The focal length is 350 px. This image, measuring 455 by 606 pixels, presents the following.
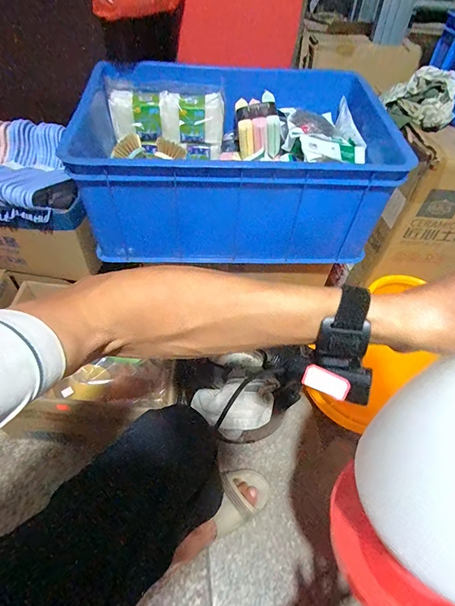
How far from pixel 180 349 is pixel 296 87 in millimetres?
821

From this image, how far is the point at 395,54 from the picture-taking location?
0.910m

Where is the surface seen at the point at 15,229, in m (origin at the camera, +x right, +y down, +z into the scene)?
(-0.474, -0.165, 0.790)

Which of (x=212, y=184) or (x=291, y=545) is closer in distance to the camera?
(x=212, y=184)

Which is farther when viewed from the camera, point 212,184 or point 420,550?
point 212,184

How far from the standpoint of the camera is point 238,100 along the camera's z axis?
0.852 m

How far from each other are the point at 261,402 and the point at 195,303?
0.428 m

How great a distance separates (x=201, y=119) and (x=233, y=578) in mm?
976

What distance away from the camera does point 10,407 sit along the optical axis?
208 millimetres

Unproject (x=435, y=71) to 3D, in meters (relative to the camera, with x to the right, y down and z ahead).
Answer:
(0.410, -0.457, 0.697)

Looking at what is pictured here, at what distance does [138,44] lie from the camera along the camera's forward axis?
0.749 m

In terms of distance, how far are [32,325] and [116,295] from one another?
64 mm

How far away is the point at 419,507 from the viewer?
344 millimetres

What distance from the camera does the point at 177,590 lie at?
714mm

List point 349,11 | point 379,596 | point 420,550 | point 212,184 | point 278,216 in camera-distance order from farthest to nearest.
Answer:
point 349,11
point 278,216
point 212,184
point 379,596
point 420,550

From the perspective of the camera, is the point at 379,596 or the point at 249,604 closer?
the point at 379,596

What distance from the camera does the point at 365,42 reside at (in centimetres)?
91.2

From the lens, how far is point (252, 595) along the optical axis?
2.230ft

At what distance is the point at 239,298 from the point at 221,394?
0.397 meters

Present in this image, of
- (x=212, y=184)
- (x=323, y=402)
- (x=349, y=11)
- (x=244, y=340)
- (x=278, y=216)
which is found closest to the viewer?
(x=244, y=340)

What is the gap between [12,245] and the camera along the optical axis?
83.3cm

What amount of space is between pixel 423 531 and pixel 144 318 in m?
0.329

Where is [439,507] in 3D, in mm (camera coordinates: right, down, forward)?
(200, 193, 334)
